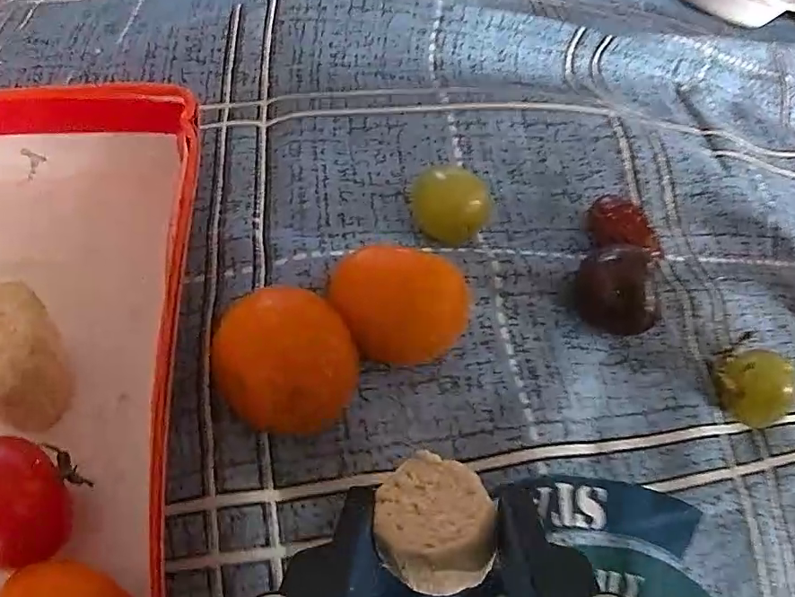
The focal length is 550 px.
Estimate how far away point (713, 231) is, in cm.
20.3
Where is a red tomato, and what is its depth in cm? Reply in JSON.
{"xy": [8, 503], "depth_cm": 9.1}
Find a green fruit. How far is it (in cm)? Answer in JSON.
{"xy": [452, 203], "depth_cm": 16.5}
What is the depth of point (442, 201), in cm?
16.5
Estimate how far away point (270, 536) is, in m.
0.127
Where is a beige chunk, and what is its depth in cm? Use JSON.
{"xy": [432, 507], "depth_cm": 11.0}
